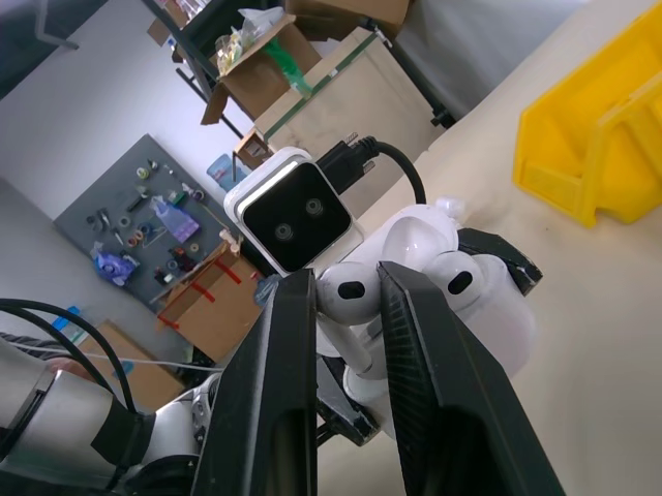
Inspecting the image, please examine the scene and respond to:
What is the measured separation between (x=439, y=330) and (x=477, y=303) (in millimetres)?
52

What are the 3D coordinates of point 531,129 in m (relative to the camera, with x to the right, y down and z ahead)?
(0.171, -0.099, 0.336)

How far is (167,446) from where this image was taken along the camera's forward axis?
29.8 centimetres

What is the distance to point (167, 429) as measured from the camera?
0.309 meters

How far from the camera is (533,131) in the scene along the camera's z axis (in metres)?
0.336

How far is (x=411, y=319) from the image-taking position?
7.1 centimetres

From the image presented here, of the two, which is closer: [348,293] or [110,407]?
[348,293]

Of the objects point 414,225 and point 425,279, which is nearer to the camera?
point 425,279

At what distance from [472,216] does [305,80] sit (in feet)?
2.652

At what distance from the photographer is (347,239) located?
19.3 cm

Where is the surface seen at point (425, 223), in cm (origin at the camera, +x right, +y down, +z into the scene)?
(3.0, -0.8, 12.4)

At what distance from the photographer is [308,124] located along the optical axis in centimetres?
113.4

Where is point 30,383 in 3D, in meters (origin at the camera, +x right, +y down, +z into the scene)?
(-0.186, 0.086, 0.254)

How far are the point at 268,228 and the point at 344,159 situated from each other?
0.154 ft

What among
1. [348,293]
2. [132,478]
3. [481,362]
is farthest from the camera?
[132,478]

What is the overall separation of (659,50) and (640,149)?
14.4 centimetres

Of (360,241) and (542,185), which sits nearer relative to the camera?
(360,241)

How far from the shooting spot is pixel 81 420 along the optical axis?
0.874 feet

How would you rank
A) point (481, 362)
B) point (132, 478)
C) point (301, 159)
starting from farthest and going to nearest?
point (132, 478), point (301, 159), point (481, 362)

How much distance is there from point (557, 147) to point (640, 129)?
0.335ft

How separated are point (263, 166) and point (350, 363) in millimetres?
113

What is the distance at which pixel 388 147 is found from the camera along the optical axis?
0.191 meters

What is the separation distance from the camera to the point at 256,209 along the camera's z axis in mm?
183
